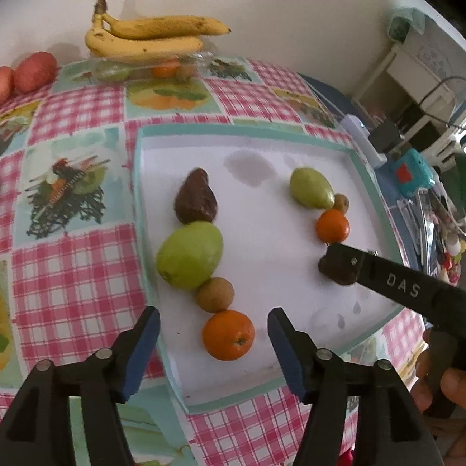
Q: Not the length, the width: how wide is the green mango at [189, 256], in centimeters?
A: Approximately 5 centimeters.
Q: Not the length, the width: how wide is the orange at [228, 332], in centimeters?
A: Approximately 4 centimeters.
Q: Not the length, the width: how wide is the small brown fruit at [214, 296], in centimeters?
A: Approximately 3 centimeters.
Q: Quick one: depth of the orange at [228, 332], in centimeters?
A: It's roughly 13 centimeters from the lens.
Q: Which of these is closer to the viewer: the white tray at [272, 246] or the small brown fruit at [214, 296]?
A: It looks like the small brown fruit is nearer.
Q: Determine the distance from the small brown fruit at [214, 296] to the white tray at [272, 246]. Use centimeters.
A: Roughly 8 centimeters.
